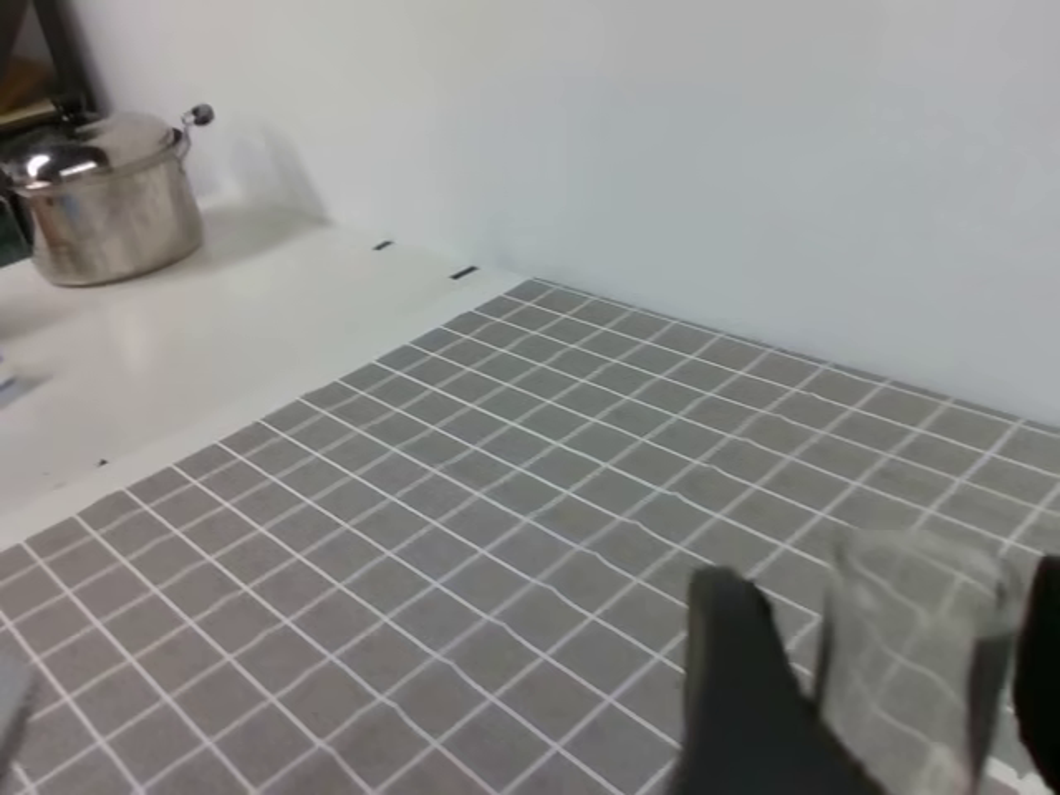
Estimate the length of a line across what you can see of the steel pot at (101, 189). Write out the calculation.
Real span ≈ 18.3 cm
Edges: (103, 119), (138, 274)
Apparent span = sqrt((138 - 103)^2 + (274 - 119)^2) = 159 px
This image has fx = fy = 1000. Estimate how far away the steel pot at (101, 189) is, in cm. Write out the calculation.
Depth = focal length * real span / apparent span = 1000 * 18.3 / 159 = 115.1 cm
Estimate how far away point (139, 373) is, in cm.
94.1
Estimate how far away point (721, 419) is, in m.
0.730
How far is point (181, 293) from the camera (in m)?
1.107
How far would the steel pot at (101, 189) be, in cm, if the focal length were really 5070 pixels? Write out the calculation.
Depth = focal length * real span / apparent span = 5070 * 18.3 / 159 = 583.5 cm
